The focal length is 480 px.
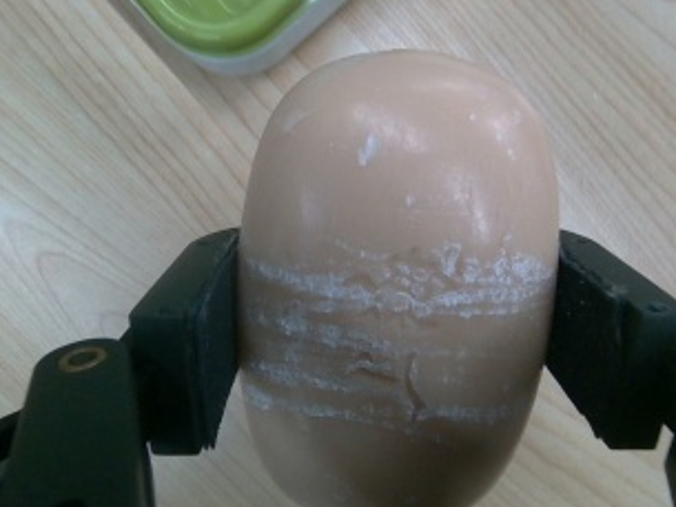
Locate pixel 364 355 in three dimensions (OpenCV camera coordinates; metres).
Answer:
(0.004, 0.017, 0.079)

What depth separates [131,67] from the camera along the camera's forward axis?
0.532 ft

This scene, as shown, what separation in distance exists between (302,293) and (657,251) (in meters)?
0.15

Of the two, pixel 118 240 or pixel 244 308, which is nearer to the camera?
pixel 244 308

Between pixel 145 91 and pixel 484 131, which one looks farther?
pixel 145 91

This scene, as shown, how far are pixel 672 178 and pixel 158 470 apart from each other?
210 mm

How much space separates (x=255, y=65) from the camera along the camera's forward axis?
15.1cm

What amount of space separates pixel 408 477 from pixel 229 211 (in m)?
0.11

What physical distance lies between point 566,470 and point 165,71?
20.1cm

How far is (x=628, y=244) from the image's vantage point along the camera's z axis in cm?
16.4

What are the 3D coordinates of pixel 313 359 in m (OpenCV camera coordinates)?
(-0.004, 0.018, 0.081)

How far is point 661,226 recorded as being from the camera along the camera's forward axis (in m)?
0.16

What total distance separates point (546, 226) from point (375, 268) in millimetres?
31

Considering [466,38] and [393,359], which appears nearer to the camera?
[393,359]

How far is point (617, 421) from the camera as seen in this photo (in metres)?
0.07

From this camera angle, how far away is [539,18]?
157 mm

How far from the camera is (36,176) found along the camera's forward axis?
167 millimetres

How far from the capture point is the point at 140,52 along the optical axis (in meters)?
0.16

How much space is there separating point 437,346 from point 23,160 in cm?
15.8

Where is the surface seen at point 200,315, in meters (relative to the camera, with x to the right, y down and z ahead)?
(-0.020, 0.009, 0.073)

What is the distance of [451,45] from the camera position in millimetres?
159
